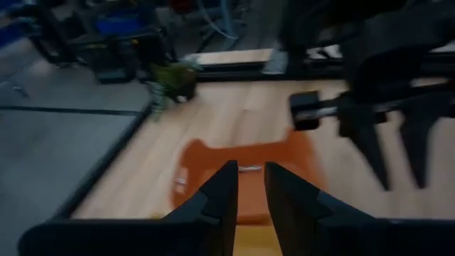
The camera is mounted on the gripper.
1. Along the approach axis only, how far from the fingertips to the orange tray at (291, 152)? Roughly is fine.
About 25 centimetres.
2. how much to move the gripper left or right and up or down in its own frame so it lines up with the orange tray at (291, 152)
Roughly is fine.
9 centimetres right and 11 centimetres down.
